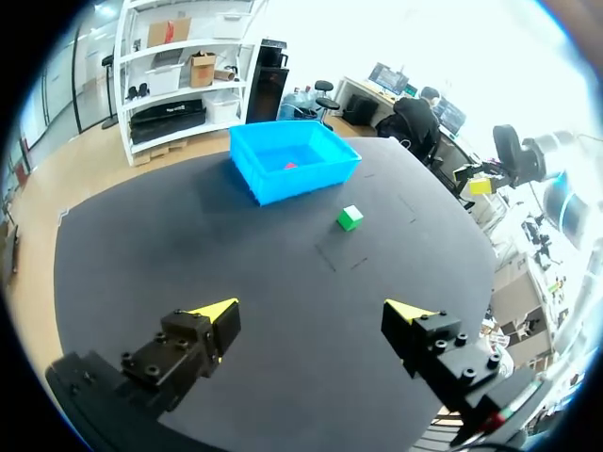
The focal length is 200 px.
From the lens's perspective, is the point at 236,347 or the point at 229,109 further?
the point at 229,109

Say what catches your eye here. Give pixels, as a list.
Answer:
- boxed cube (289, 165)

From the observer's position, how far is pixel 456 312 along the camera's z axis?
1.011ft

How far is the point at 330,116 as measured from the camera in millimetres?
2585

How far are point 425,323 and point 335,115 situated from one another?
3138 millimetres

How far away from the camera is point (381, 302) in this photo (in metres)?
0.281

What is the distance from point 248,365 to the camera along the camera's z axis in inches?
7.16

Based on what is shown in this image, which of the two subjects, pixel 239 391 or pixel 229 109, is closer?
pixel 239 391

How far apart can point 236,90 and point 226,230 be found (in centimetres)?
191.2

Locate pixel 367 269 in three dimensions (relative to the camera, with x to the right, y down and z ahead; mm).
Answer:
(94, 64, 311)

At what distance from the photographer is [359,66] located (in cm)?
202.8

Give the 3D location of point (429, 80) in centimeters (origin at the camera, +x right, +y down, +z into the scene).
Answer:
(178.1, -225.2, 192.3)

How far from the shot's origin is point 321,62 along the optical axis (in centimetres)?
177.4

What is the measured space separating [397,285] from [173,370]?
334 millimetres

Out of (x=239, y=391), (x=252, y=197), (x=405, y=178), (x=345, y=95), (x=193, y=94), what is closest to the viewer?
(x=239, y=391)

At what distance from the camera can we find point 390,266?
330mm

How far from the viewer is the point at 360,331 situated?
245mm

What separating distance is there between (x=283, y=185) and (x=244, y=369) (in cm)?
27.0
